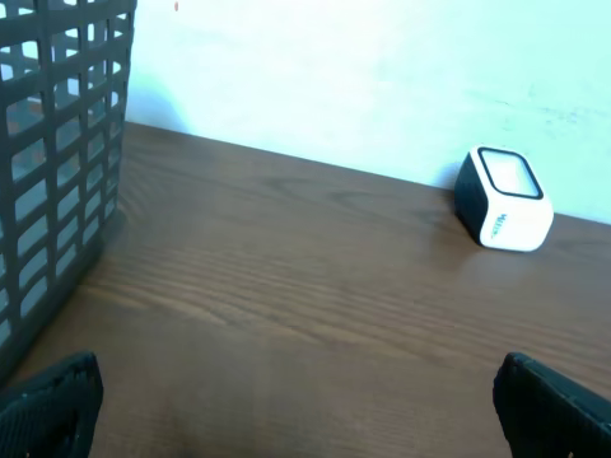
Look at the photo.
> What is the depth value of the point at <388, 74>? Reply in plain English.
The depth of the point at <388, 74> is 56 centimeters.
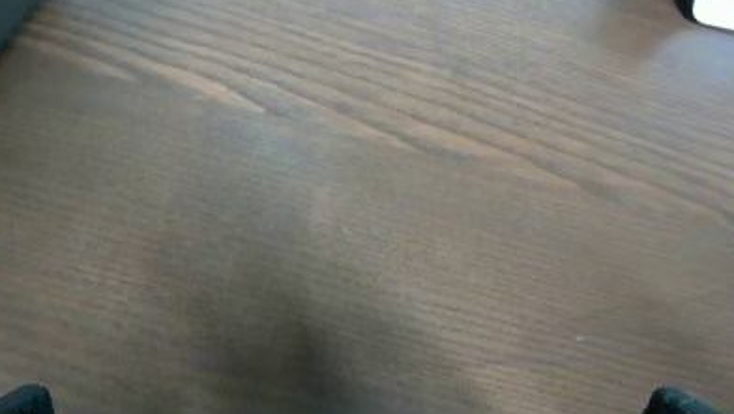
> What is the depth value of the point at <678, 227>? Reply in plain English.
The depth of the point at <678, 227> is 30 centimeters.
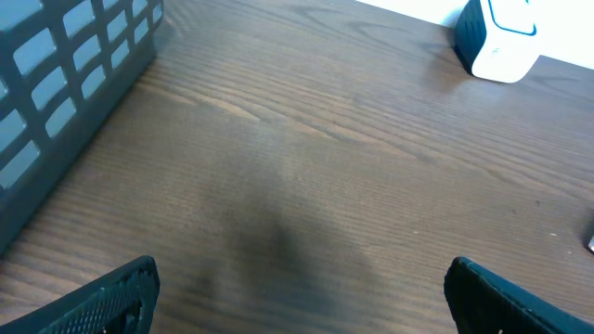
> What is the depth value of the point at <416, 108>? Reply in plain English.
The depth of the point at <416, 108> is 35 centimeters.
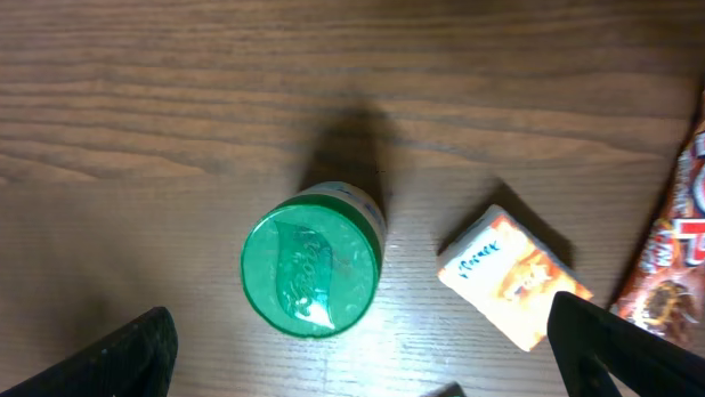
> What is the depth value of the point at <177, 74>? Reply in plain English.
The depth of the point at <177, 74> is 25 centimeters.
